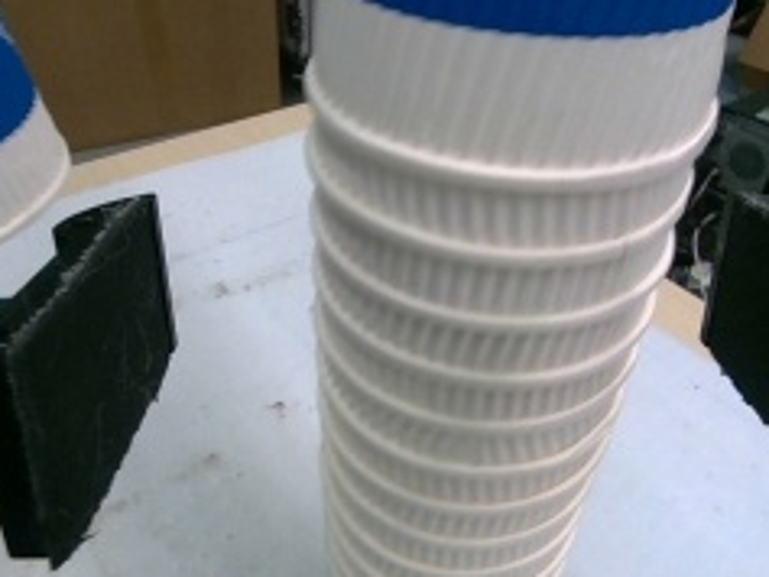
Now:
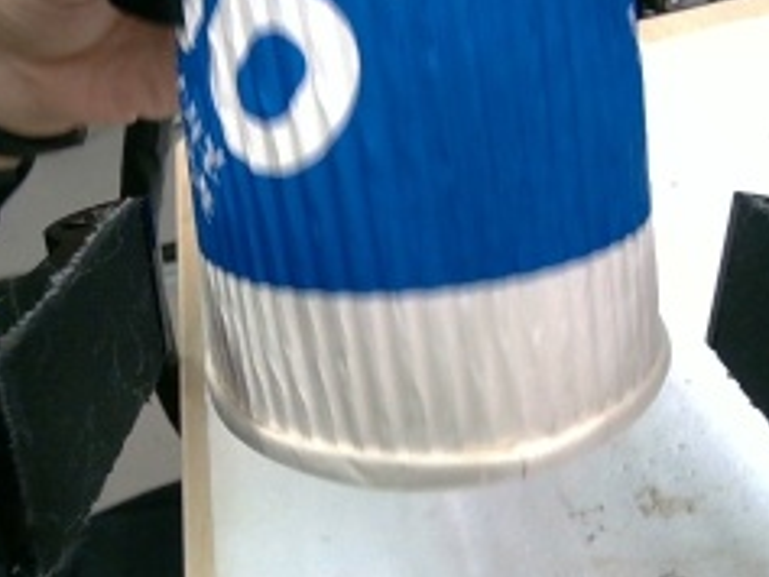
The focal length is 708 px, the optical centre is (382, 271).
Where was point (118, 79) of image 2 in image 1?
out of view
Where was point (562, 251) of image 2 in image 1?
moved
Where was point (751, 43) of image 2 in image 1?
hidden
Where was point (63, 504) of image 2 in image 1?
on the gripper
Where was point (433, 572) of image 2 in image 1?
out of view
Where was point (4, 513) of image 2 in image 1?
on the gripper
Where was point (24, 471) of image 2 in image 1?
on the gripper
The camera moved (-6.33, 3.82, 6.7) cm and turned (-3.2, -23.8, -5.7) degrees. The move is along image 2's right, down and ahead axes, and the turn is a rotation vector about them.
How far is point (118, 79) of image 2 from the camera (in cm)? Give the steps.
In image 1: out of view, so can't triangulate
Estimated depth ≈ 21.4 cm
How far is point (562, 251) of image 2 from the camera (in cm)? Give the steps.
In image 1: it moved, so can't triangulate
Estimated depth ≈ 8.6 cm
